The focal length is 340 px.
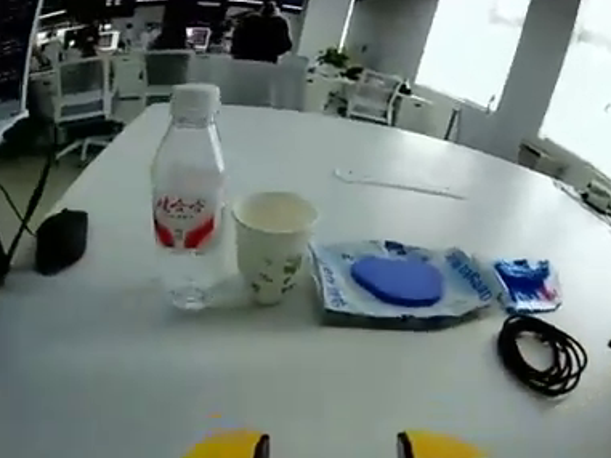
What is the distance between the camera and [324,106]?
11.407 feet

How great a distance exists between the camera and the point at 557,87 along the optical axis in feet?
7.34

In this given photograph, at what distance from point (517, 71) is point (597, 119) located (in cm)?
105.2

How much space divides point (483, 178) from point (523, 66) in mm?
2789

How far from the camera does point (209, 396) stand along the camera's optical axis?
0.20 meters

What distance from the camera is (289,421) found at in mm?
194

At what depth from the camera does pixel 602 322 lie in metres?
0.36

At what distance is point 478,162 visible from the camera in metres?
1.08

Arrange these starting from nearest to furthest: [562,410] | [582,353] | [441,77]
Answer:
[562,410] → [582,353] → [441,77]

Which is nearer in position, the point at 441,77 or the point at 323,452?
the point at 323,452

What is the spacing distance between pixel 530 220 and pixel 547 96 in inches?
104.52

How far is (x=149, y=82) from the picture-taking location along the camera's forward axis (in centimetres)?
235.0

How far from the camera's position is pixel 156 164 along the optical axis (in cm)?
20.8

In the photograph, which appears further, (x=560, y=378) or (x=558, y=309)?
(x=558, y=309)

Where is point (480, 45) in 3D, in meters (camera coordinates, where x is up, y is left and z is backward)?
(2.287, -1.962, -3.210)

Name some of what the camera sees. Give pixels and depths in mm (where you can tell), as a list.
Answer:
- paper cup (273, 244): 249 mm
- small blue packet (526, 284): 379 mm
- clear water bottle (188, 197)
- coiled black cable (542, 351)
- round white table (100, 386): 185 mm
- blue disc (396, 282): 332 mm

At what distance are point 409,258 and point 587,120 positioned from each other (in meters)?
2.88

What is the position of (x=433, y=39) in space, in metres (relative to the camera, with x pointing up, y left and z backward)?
(2.766, -1.696, -4.001)
